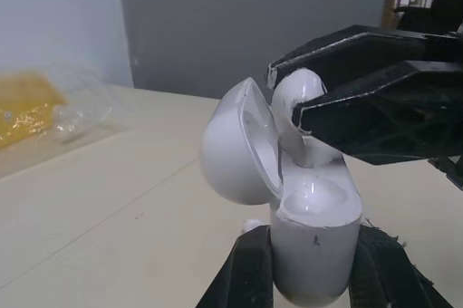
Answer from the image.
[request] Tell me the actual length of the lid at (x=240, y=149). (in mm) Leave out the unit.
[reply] 28
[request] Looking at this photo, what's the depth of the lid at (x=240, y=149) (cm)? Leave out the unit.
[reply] 7.1
